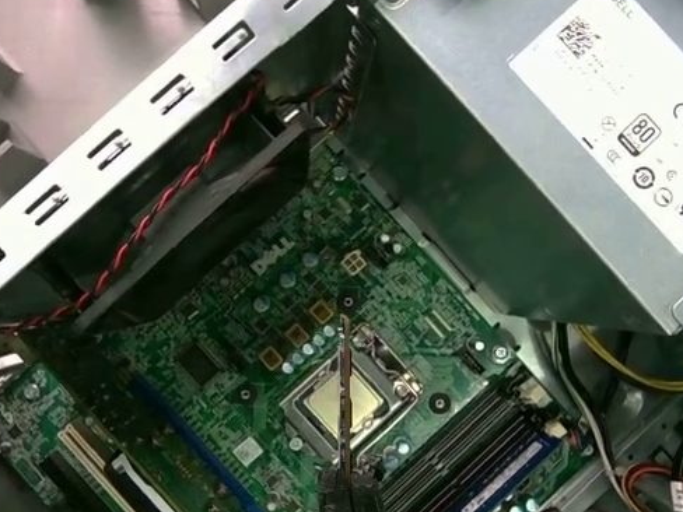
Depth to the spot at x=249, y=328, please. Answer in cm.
About 29.9cm

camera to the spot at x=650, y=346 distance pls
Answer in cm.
About 32.5cm

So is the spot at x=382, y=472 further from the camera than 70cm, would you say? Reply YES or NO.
NO

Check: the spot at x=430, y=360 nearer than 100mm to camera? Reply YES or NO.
NO

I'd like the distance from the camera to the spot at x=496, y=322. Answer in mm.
About 319mm

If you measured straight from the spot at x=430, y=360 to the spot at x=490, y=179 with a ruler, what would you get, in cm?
About 14.0cm

